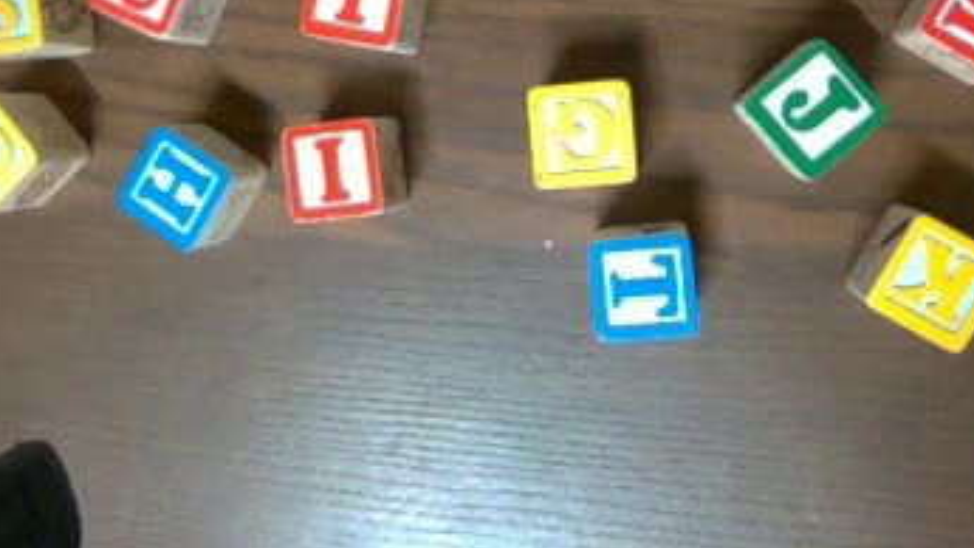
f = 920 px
Would turning the camera right swing it toward or away from the green-edged cube at (x=811, y=108)?
=> Toward.
Moving a pointer leftward across the image, is the yellow-faced cube at (x=580, y=114) reached after the green-edged cube at (x=811, y=108)?
=> Yes.
